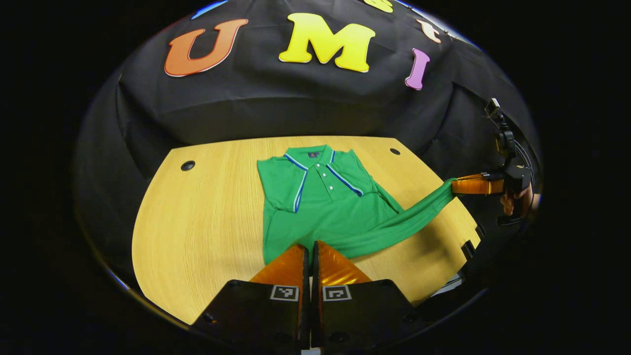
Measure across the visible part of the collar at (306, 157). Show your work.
Physical span ≈ 14.9 cm
Edges: (289, 159), (334, 155)
Span in pixels = √((334 - 289)² + (159 - 155)²) = 45 px
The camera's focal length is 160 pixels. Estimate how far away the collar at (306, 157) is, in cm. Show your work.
Distance = focal length × physical span / span in pixels = 160 × 14.9 / 45 = 53.0 cm
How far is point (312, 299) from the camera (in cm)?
6.5
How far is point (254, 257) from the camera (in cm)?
24.2
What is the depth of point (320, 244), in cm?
13.9
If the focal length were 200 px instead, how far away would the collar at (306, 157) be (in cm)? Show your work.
Distance = focal length × physical span / span in pixels = 200 × 14.9 / 45 = 66.2 cm
